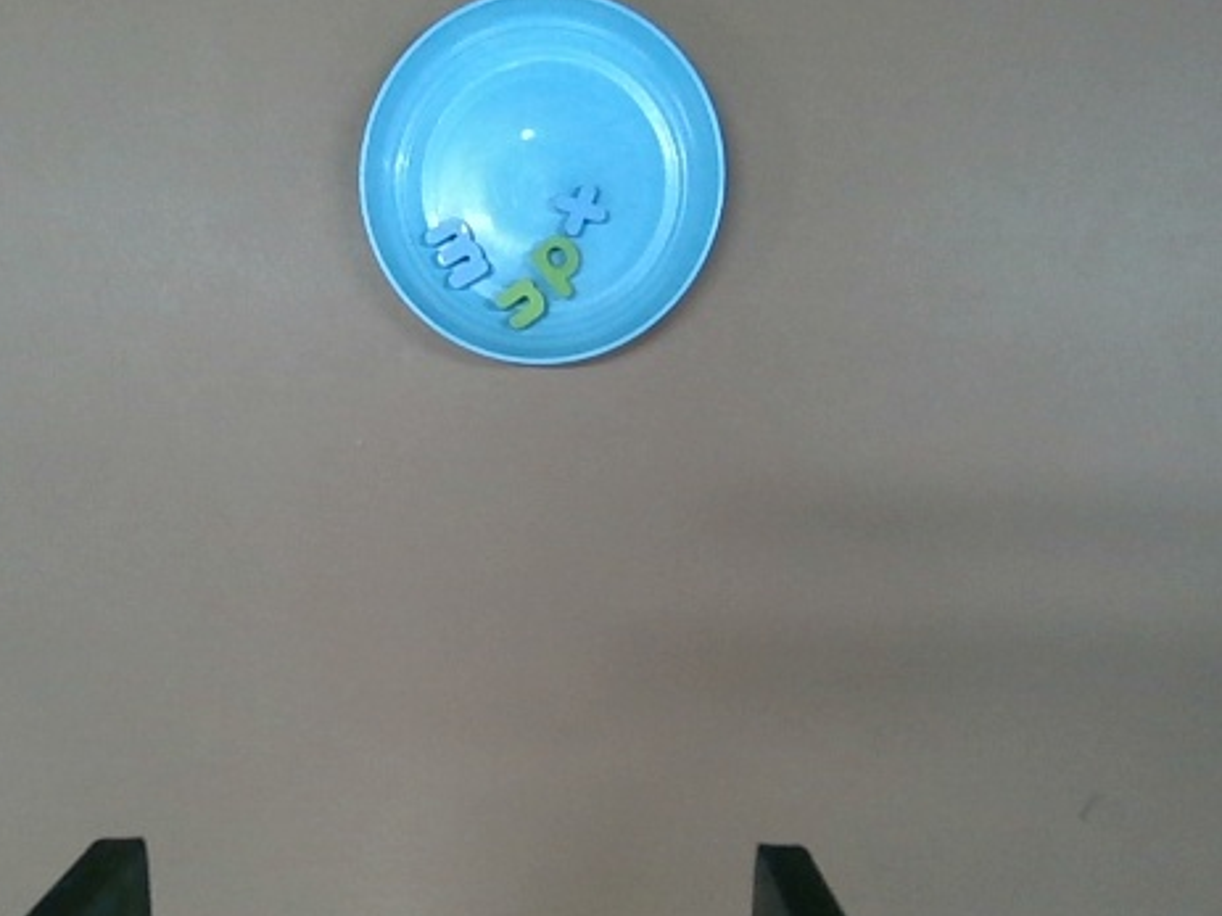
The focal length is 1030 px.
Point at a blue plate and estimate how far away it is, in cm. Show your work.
Pixel: (560, 109)
Opposite edges: (409, 309), (674, 44)
Apparent size = √((674 - 409)² + (309 - 44)²) = 375 px
Real size ≈ 20.2 cm
Distance = focal length · real size / apparent size = 1030 · 20.2 / 375 = 55.5 cm
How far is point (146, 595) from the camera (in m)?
0.628
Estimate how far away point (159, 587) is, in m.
0.627
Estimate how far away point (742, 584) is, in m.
0.613
